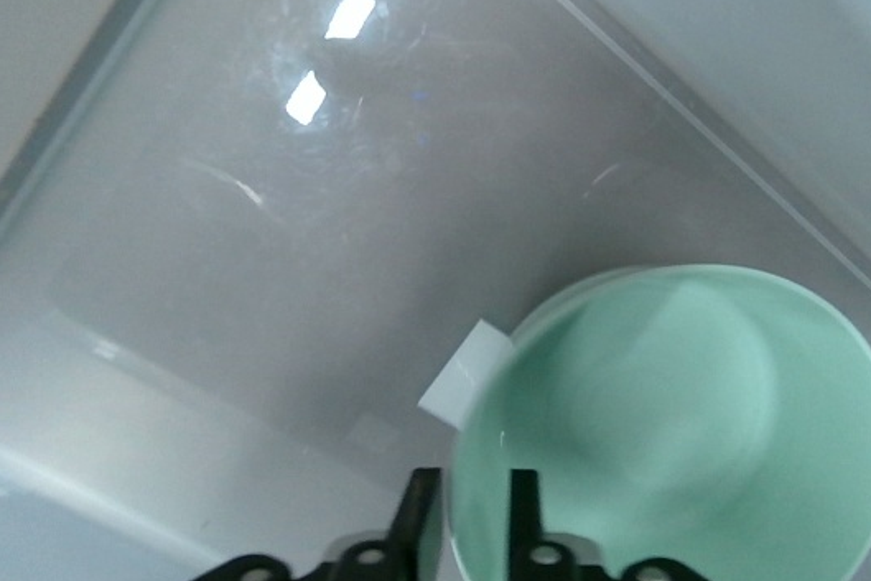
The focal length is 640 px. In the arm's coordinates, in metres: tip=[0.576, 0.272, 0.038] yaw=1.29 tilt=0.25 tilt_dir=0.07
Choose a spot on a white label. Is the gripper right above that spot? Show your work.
White label: at (461, 372)
Where the gripper would land: (474, 482)
Gap right in the image ≈ -0.003 m
Gap up in the image ≈ 0.013 m
Image right, in the arm's axes = (cos(yaw), sin(yaw)) = (cos(1.29), sin(1.29)) = (0.277, 0.961)
Image up, in the arm's axes = (-sin(yaw), cos(yaw)) = (-0.961, 0.277)
Move = gap right × image right + gap up × image up = -0.003 × (0.277, 0.961) + 0.013 × (-0.961, 0.277) = (-0.013, 0.001) m
New position = tip + move = (0.576, 0.272) + (-0.013, 0.001) = (0.563, 0.273) m
Length of the move = √((-0.013)² + 0.001²) = 0.013 m
Lined up (within 0.02 m)? 0.013 < 0.02, so yes
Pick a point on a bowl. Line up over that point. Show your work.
Bowl: at (692, 438)
Where the gripper would land: (474, 482)
Gap right in the image ≈ 0.070 m
Gap up in the image ≈ -0.009 m, ignoring height (the point only appears above the landing spot because of the viewpoint)
Image right, in the arm's axes = (cos(yaw), sin(yaw)) = (cos(1.29), sin(1.29)) = (0.277, 0.961)
Image up, in the arm's axes = (-sin(yaw), cos(yaw)) = (-0.961, 0.277)
Move = gap right × image right + gap up × image up = 0.070 × (0.277, 0.961) + (-0.009) × (-0.961, 0.277) = (0.028, 0.065) m
New position = tip + move = (0.576, 0.272) + (0.028, 0.065) = (0.604, 0.337) m
Length of the move = √(0.028² + 0.065²) = 0.071 m
Already lined up (within 0.02 m)? 0.071 ≥ 0.02, so no
